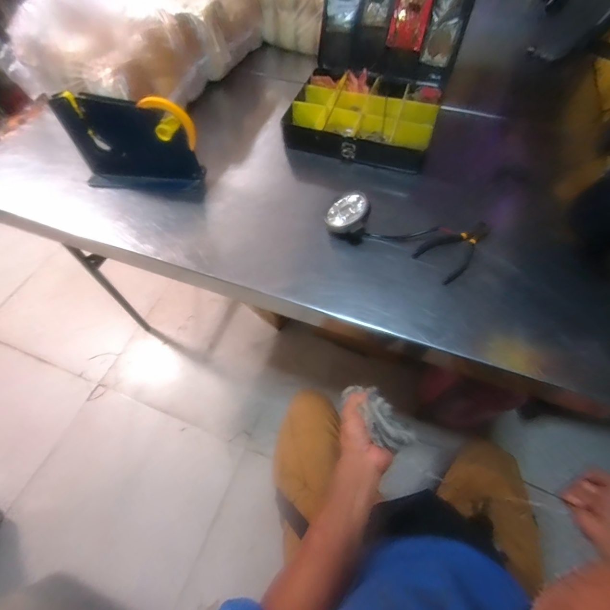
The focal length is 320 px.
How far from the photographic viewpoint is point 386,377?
1160mm

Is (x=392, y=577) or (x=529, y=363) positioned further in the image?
(x=529, y=363)

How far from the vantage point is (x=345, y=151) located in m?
0.641

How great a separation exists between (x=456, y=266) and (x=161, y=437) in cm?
105.0

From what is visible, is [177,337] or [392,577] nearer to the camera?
[392,577]

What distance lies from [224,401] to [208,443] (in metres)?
0.142

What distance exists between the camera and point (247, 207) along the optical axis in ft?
2.011

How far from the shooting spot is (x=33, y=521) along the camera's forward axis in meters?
0.970

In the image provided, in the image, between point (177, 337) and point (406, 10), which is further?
point (177, 337)

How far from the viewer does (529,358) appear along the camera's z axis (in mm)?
445

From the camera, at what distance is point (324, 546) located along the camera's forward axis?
14.44 inches

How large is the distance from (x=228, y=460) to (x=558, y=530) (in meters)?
0.858

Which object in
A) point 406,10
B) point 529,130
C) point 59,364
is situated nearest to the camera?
point 406,10

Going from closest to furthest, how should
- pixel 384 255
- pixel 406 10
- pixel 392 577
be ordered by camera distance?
pixel 392 577 → pixel 384 255 → pixel 406 10

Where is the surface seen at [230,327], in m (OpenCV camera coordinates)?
(-0.301, 0.093, 1.312)

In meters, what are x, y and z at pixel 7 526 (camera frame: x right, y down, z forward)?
(-0.880, 0.656, 0.956)

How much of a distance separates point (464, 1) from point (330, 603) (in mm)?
991

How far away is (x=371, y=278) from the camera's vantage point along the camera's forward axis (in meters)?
0.525

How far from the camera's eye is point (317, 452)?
60.2 cm

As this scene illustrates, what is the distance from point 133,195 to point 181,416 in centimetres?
77.8

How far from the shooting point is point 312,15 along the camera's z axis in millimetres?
804

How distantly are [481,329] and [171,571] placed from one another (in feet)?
3.374

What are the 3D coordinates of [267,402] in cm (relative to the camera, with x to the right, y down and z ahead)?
(-13.2, 34.0, 112.9)
